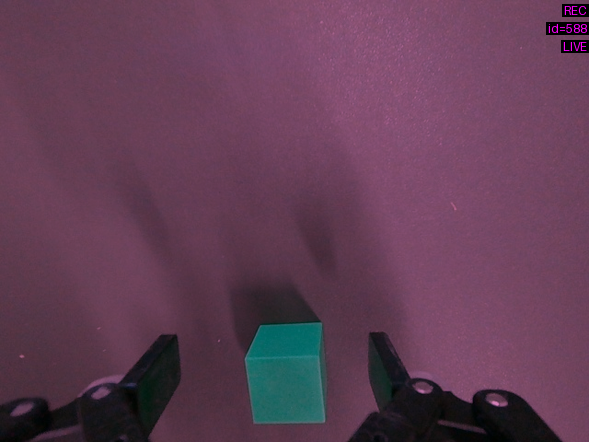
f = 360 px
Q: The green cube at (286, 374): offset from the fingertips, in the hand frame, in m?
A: right 0.006 m, then down 0.005 m, then back 0.004 m
